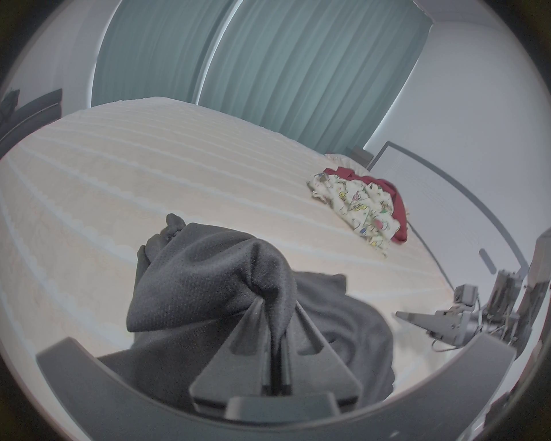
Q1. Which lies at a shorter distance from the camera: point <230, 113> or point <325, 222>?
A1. point <325, 222>

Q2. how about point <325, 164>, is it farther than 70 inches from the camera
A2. no

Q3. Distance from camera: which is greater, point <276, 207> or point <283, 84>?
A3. point <283, 84>

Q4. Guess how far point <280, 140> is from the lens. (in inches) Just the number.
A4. 32.9

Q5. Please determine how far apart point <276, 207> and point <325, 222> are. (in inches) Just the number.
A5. 4.7

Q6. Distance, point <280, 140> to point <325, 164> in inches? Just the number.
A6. 12.2

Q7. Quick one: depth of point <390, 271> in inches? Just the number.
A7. 11.8

